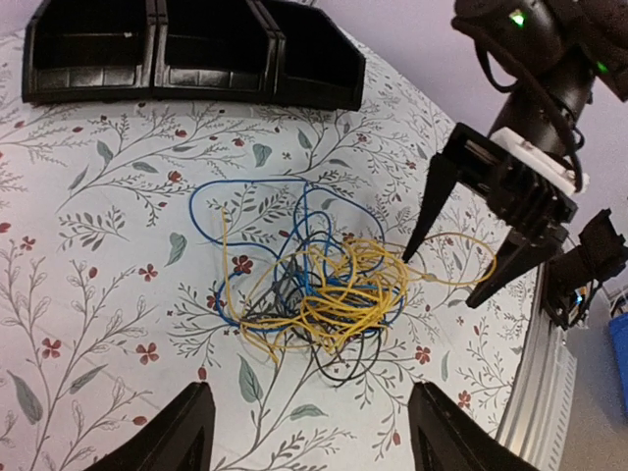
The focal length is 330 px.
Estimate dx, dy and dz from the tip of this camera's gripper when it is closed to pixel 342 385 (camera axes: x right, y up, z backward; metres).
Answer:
(0.022, -0.058, -0.127)

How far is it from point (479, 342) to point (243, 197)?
27.0 centimetres

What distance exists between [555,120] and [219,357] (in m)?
0.270

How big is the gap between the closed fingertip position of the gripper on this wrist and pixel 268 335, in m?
0.130

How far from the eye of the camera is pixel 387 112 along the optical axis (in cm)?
47.7

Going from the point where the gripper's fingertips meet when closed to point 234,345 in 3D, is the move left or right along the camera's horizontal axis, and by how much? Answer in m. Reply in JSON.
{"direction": "left", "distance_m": 0.050}

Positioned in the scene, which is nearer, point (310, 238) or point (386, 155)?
point (310, 238)

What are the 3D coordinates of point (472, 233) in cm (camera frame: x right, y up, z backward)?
(20.9, -0.2, -40.0)

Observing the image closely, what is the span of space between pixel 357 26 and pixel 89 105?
2.058ft

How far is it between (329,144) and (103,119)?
9.36 inches

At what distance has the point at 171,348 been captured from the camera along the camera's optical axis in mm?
186

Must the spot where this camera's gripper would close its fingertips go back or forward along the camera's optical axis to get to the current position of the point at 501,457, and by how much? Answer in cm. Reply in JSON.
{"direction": "back", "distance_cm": 4.2}

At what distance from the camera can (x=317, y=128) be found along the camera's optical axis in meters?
0.373

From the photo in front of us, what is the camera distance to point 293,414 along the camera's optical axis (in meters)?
0.195

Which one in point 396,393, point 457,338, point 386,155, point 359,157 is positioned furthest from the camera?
point 386,155

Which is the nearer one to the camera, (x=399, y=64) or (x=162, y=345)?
(x=162, y=345)

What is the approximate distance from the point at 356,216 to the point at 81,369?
10.33 inches

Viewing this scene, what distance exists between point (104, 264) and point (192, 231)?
0.070 meters

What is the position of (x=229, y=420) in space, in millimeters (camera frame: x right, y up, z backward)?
(-50, -115, -176)

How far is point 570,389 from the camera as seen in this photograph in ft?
1.070

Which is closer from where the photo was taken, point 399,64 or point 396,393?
point 396,393

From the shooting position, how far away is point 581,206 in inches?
21.54

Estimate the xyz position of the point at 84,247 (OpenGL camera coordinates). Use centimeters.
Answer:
(-15.4, -1.1, -19.2)

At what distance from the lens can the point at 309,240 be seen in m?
0.278

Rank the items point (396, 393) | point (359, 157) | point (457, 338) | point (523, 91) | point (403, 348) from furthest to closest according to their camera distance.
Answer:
point (359, 157) > point (457, 338) > point (403, 348) > point (396, 393) > point (523, 91)

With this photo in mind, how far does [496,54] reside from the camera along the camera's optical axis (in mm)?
170

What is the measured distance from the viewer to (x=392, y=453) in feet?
0.666
